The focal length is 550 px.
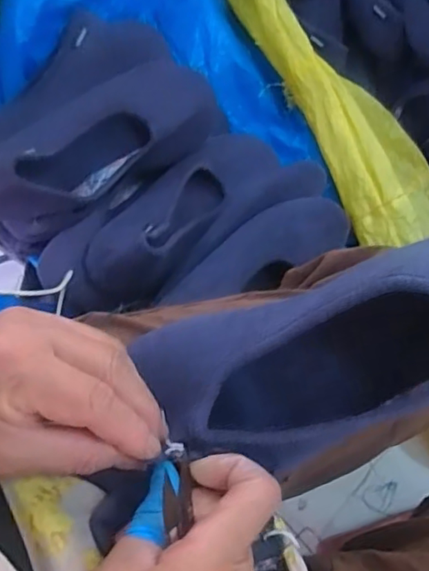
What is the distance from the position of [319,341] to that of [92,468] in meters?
0.133

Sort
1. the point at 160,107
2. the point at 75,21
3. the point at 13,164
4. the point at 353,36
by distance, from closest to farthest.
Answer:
the point at 13,164 < the point at 160,107 < the point at 75,21 < the point at 353,36

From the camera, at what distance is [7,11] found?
0.681m

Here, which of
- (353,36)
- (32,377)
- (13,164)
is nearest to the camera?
(32,377)

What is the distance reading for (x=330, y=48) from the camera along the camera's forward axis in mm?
742

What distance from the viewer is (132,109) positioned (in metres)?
0.587

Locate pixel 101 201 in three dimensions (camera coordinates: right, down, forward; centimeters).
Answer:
(-11.4, -8.8, 58.6)

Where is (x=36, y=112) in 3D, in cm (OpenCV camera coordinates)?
(-18.1, -17.9, 59.5)

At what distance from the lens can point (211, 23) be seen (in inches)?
28.55

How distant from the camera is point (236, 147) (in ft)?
2.069

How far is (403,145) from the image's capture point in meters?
0.773

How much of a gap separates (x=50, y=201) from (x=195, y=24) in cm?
33.0

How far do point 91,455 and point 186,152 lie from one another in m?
0.406

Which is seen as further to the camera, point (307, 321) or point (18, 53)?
point (18, 53)

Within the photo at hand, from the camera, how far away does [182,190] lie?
604 millimetres

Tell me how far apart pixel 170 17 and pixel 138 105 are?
203 mm

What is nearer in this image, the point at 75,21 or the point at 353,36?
the point at 75,21

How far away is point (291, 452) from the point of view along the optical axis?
11.26 inches

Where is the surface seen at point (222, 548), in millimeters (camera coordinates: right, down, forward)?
(4, 112, 238)

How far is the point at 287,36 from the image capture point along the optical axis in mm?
674

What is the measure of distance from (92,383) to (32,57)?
56.6 cm

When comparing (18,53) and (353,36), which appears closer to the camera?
(18,53)

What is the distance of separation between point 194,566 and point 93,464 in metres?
0.073
